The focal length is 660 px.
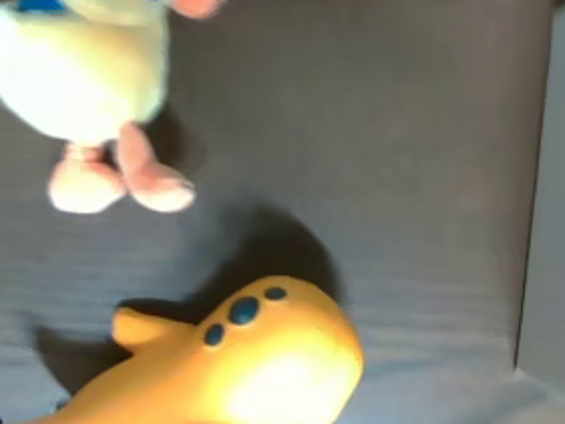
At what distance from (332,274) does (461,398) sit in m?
0.091

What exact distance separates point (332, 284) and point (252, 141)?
8.0 cm

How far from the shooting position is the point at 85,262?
30.8 centimetres

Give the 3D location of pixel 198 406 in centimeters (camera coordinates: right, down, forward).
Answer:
(-3.2, 7.4, 25.6)

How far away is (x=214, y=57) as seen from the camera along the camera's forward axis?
31.3 cm

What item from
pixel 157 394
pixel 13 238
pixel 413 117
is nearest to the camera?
pixel 157 394

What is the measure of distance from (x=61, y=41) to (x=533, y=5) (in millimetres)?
236

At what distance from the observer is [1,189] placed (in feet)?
0.993

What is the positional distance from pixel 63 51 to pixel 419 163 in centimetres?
17.6

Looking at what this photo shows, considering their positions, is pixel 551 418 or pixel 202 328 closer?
pixel 202 328

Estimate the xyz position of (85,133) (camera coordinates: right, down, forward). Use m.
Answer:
(-0.082, -0.033, 0.271)

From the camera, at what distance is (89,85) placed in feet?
0.829

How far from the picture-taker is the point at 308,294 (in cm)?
27.3

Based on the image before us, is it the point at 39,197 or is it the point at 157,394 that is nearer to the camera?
the point at 157,394

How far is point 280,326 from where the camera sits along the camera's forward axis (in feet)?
0.848

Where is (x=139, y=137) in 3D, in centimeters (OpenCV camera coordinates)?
(-5.9, -3.1, 27.1)

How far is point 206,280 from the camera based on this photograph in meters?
0.315

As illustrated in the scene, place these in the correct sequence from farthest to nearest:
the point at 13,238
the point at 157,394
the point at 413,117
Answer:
1. the point at 413,117
2. the point at 13,238
3. the point at 157,394

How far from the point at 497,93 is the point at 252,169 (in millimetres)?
132

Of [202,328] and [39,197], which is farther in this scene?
[39,197]

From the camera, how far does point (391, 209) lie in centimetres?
32.5

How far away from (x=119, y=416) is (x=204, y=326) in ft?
0.152

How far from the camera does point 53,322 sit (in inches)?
12.09
